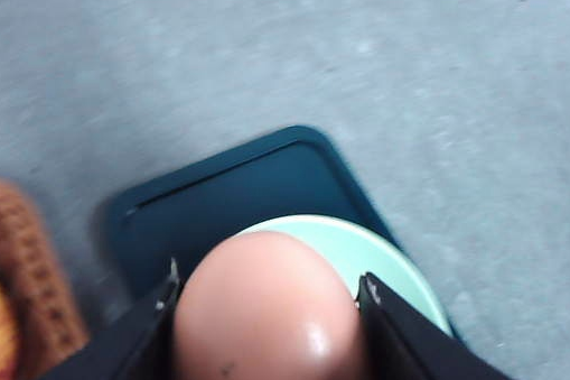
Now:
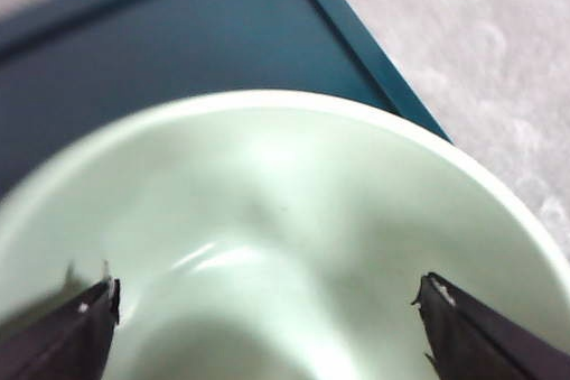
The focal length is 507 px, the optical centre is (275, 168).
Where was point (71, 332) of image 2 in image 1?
on the gripper
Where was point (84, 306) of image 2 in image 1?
on the gripper
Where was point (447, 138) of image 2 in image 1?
[403, 251]
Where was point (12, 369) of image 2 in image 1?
on the gripper
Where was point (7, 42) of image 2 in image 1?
[178, 185]
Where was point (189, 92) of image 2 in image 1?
[267, 217]
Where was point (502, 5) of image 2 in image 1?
[440, 180]
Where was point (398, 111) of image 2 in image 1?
[378, 236]
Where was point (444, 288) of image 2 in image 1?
on the gripper
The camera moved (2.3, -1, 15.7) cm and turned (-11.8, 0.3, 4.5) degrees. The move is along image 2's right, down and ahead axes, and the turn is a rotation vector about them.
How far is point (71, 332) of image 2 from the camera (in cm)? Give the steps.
In image 1: it moves with the camera, so can't triangulate
Estimated depth ≈ 9.8 cm
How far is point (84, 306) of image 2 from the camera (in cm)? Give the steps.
In image 1: it moves with the camera, so can't triangulate
Estimated depth ≈ 10.8 cm
